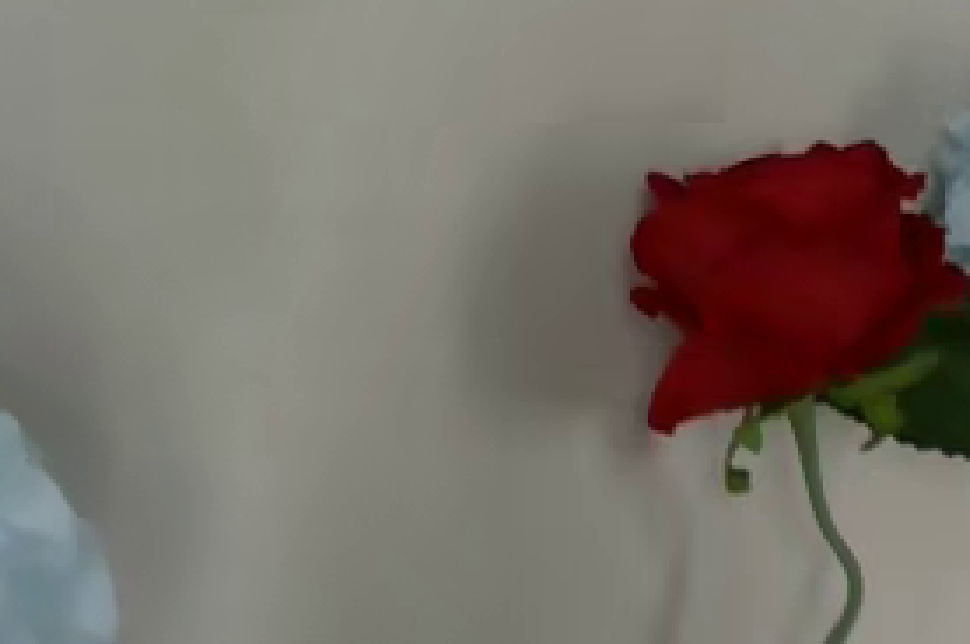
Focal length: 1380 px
Fingers open to 6 inches. Is the red rose too wide for them? Return a boolean. -> false
To be centred horizontally in the shot, must the red rose move to the right or to the left? -> left
